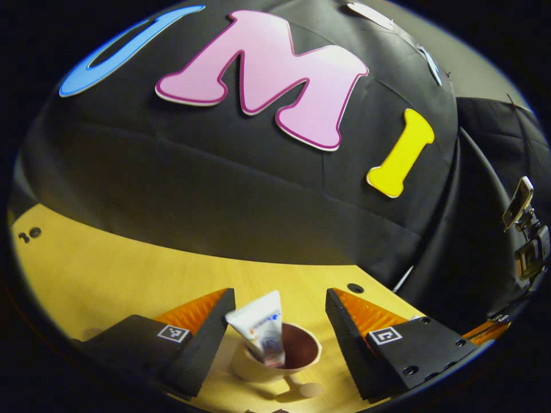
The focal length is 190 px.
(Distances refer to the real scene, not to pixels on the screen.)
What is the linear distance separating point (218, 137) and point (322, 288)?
0.412 m

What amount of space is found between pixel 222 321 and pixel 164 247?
0.322 meters

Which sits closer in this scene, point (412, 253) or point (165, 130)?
point (165, 130)

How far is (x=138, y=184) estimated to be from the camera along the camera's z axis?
26.8 cm

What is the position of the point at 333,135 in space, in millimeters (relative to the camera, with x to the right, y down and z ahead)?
(115, -165, 332)

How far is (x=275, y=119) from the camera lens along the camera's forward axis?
0.290 m

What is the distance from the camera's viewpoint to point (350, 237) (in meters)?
0.475

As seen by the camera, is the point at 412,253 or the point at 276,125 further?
the point at 412,253

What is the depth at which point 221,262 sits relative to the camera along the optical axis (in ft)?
1.250

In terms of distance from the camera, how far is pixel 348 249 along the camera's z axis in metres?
0.497

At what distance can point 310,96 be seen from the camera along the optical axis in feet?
0.930

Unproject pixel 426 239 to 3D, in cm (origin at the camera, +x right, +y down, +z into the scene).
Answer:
(60.3, 14.5, 54.1)

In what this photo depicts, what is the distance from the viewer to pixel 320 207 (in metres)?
0.400

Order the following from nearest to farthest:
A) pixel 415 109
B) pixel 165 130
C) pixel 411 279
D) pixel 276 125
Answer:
1. pixel 165 130
2. pixel 276 125
3. pixel 415 109
4. pixel 411 279

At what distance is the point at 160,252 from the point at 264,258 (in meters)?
0.243

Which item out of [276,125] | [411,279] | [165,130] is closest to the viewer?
[165,130]

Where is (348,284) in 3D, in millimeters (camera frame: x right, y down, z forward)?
(191, 234, 417)

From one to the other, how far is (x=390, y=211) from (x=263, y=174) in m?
0.403

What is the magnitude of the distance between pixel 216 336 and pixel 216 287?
0.744 ft

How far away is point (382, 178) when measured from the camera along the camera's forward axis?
1.373 ft

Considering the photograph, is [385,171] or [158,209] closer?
[158,209]

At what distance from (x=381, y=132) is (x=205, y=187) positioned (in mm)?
417

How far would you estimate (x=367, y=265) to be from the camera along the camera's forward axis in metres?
0.570
